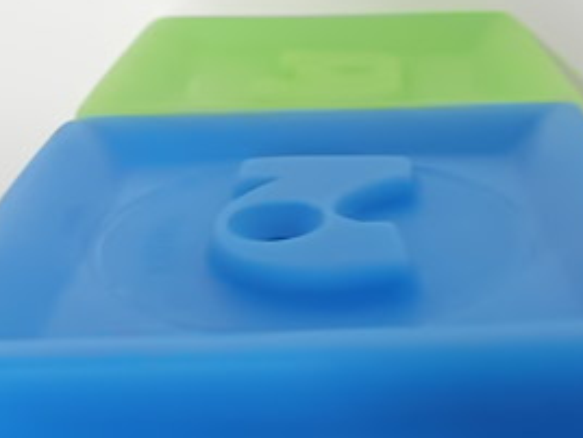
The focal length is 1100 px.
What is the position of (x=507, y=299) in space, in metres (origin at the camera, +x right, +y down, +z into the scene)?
(0.014, 0.005, 0.073)

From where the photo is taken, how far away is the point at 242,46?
15.0 cm

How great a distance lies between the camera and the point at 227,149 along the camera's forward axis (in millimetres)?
104

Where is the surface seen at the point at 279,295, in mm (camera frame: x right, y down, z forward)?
(-1, 5, 76)

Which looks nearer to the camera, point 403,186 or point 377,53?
point 403,186

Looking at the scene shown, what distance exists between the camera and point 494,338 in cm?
6.7

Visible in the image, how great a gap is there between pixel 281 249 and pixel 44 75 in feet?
0.330

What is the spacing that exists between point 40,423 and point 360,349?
2.0 centimetres

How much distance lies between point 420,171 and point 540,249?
0.064ft

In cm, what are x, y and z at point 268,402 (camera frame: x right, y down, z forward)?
(-0.1, 1.1, 6.7)

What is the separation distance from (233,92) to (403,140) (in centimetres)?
3.3

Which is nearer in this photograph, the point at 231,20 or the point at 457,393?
the point at 457,393

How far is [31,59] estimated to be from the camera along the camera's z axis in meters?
0.169

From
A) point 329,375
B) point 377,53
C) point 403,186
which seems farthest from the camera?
point 377,53

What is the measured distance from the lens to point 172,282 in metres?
0.079

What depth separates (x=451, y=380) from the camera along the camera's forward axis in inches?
2.62

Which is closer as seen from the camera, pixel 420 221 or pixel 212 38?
pixel 420 221

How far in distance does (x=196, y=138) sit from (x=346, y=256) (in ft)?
0.107

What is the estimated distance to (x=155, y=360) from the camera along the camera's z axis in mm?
67

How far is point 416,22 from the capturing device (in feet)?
0.527

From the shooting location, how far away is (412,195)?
0.300ft

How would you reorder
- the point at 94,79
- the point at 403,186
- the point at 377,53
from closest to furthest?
the point at 403,186, the point at 377,53, the point at 94,79
